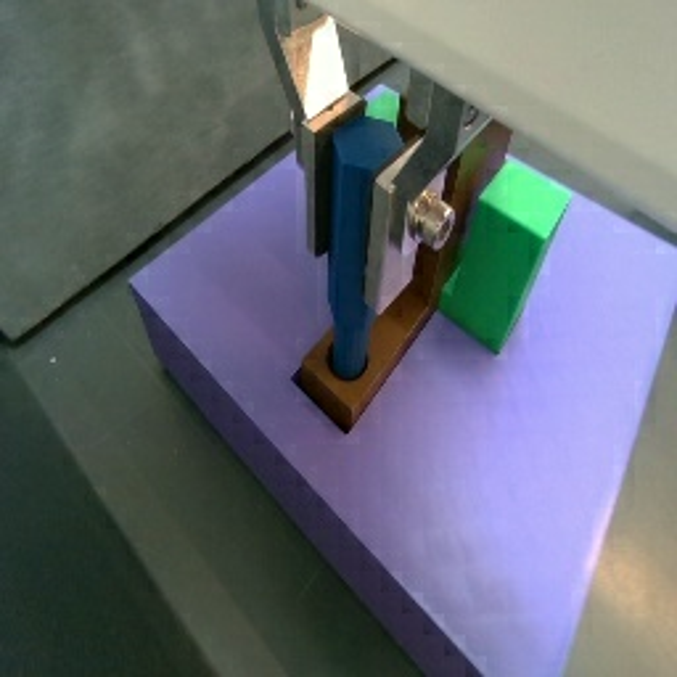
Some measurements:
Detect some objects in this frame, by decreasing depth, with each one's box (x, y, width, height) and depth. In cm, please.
1. green block: [365, 90, 34, 34]; 20.6 cm
2. brown bracket: [299, 122, 211, 309]; 19.5 cm
3. green block: [439, 161, 132, 191]; 16.8 cm
4. purple block: [132, 159, 545, 518]; 16.6 cm

